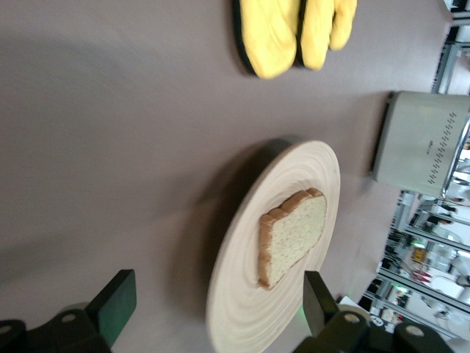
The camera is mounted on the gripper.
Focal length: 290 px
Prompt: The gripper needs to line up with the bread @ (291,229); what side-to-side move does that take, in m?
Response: right by 0.076m

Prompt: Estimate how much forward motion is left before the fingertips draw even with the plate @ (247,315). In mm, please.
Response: approximately 188mm

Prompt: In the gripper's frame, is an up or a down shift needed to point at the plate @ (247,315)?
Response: down

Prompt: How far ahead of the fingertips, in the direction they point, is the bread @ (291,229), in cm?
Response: approximately 18.4cm

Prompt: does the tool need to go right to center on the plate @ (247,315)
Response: yes

